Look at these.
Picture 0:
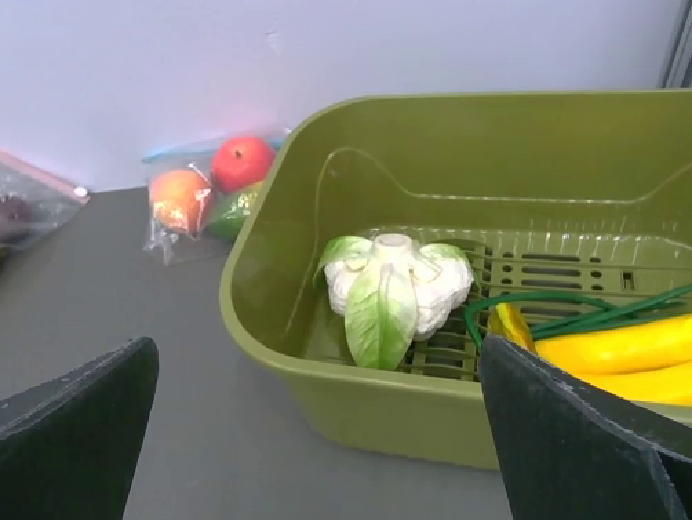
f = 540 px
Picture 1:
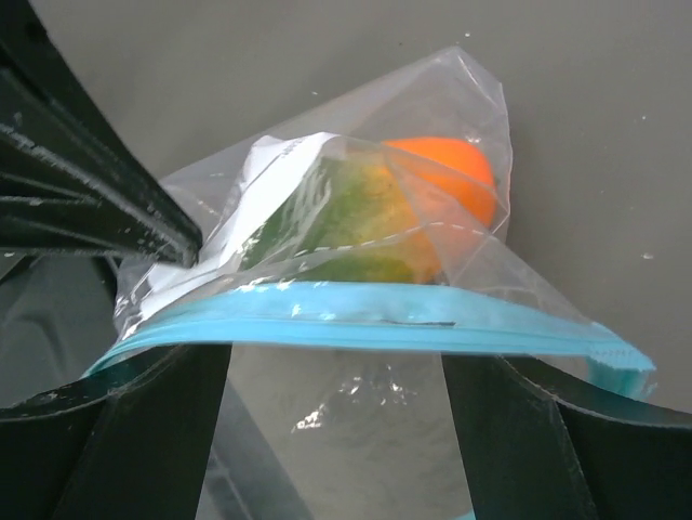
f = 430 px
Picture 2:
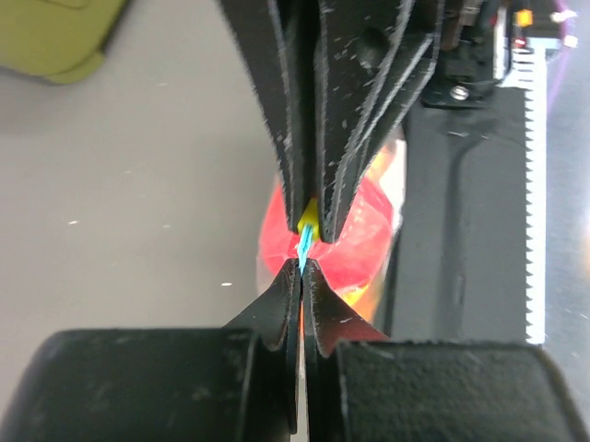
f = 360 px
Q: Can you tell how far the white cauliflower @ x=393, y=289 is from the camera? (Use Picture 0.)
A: 40.7 centimetres, roughly.
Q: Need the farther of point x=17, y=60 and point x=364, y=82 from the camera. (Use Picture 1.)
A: Point x=364, y=82 is further.
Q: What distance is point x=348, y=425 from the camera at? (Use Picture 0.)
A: Somewhere near 37.6 centimetres.
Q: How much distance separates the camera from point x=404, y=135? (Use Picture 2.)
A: Approximately 36.8 centimetres.
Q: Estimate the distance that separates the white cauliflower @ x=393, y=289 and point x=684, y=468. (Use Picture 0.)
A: Looks like 34.0 centimetres.
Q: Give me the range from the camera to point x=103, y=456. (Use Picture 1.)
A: The depth is 6.8 centimetres.
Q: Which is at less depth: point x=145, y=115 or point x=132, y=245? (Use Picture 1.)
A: Closer: point x=132, y=245
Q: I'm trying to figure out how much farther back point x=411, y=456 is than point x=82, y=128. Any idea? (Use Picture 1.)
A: My estimate is 6.3 centimetres.
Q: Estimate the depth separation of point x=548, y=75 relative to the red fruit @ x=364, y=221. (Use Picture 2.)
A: Roughly 17.8 centimetres farther from the camera.
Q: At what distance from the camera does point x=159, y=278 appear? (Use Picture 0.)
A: Close to 60.3 centimetres.
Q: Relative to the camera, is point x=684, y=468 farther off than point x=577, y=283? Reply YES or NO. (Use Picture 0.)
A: NO
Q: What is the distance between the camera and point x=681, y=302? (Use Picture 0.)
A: 45.0 centimetres.
